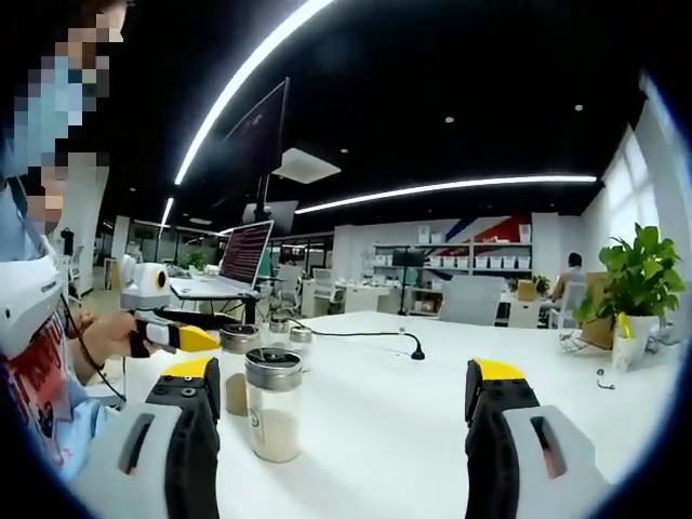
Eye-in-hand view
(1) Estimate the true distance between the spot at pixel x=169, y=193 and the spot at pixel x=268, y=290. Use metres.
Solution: 4.29 metres
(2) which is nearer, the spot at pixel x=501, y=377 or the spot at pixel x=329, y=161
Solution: the spot at pixel x=501, y=377
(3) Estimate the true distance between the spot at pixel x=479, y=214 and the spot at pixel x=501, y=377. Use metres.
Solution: 5.69 metres
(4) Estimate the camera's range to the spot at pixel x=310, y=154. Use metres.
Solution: 2.98 metres
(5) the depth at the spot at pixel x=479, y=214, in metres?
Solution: 4.68 metres
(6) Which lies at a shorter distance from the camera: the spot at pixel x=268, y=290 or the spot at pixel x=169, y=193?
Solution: the spot at pixel x=268, y=290
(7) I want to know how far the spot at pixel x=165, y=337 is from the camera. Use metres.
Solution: 0.20 metres
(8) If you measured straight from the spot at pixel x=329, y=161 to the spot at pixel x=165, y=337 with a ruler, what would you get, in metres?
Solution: 3.46 metres
